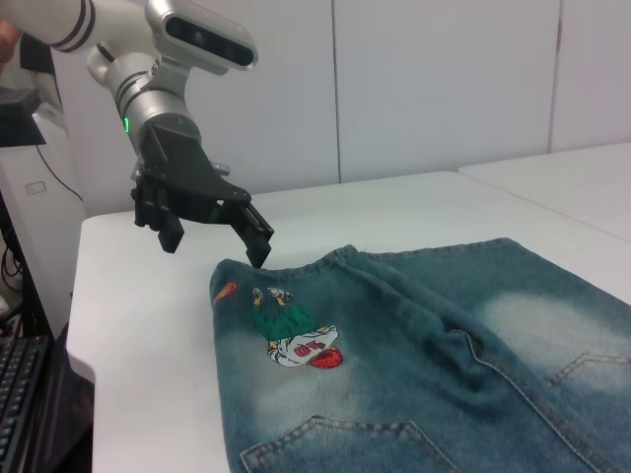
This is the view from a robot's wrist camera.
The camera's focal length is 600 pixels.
(1) Could you estimate how far the surface at column 397, row 141 is from the camera?
Solution: 38.8 inches
(2) Please compare the surface at column 420, row 229 and the hem at column 224, row 365 and say which is nearer to the camera.
Solution: The hem at column 224, row 365
(3) what is distance between the keyboard at column 20, row 385 and the hem at column 224, row 365
Solution: 18.8 inches
